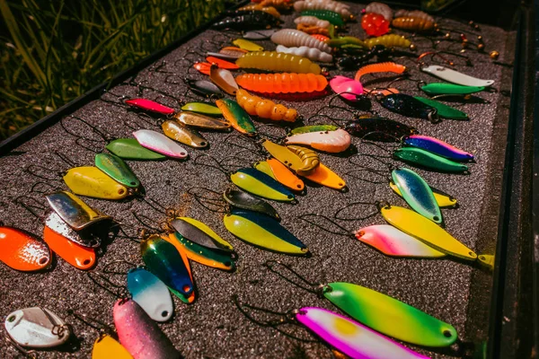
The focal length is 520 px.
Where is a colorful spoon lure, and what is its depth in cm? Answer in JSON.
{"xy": [426, 232], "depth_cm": 15.4}
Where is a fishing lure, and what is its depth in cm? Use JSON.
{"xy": [382, 305], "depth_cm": 13.5}
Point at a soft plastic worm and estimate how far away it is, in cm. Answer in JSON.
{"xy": [282, 83], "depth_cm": 21.2}
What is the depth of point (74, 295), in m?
0.138
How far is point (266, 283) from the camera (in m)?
0.143
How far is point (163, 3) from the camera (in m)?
0.286
